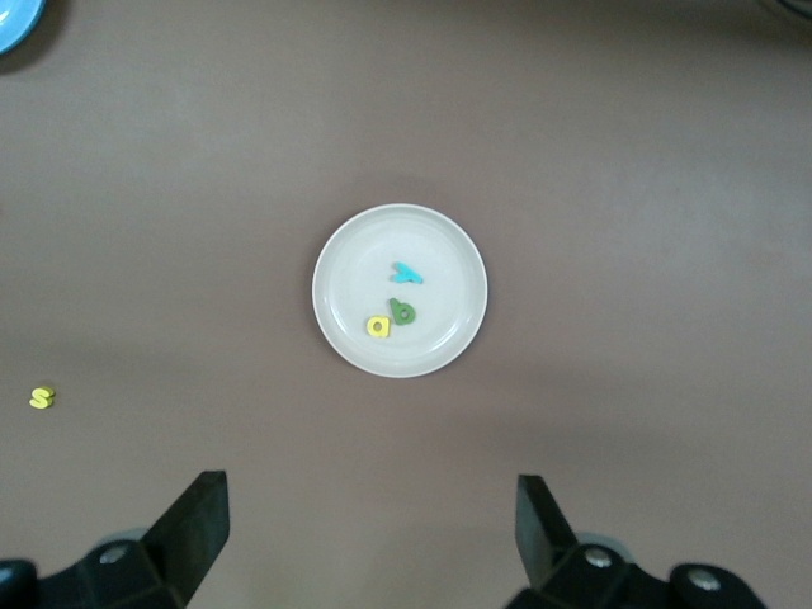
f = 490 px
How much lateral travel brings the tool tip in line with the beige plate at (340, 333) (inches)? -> Left 2.6 in.
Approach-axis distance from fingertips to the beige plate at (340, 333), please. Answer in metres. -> 0.408 m.
